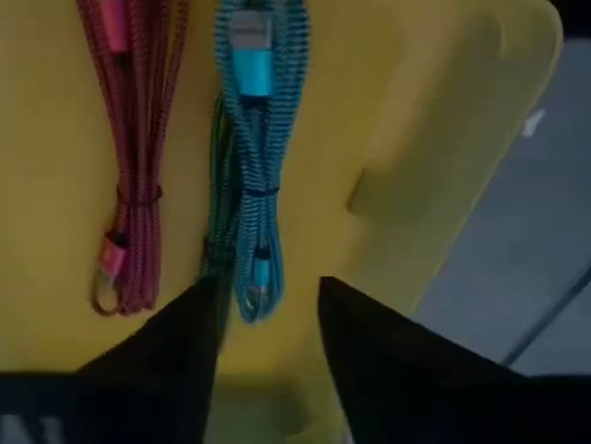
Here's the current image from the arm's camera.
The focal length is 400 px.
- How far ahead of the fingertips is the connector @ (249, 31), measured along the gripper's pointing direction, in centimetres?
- 4.2 cm.
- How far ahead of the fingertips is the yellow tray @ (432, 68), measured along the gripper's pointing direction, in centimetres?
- 10.4 cm.
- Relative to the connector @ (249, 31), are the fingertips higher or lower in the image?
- Lower.
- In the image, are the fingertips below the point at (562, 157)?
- Yes.
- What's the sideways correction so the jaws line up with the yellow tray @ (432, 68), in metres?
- 0.082 m to the right.
